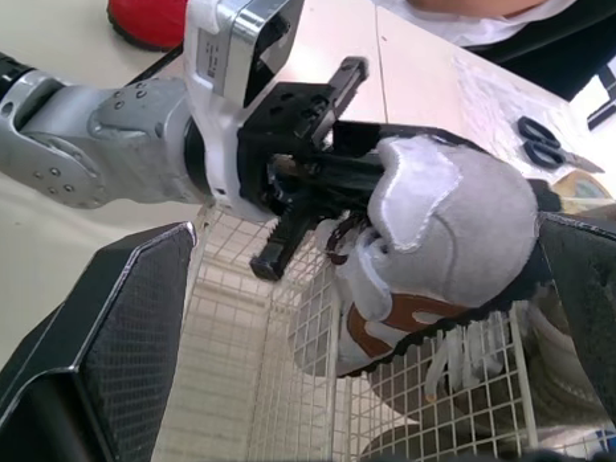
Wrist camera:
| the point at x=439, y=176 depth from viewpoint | 20 cm. |
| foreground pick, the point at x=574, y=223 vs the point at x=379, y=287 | The point at x=574, y=223. |
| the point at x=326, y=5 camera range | 62 cm. |
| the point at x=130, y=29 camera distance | 43 cm. |
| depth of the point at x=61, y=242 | 34 cm. |
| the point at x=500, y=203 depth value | 20 cm. |
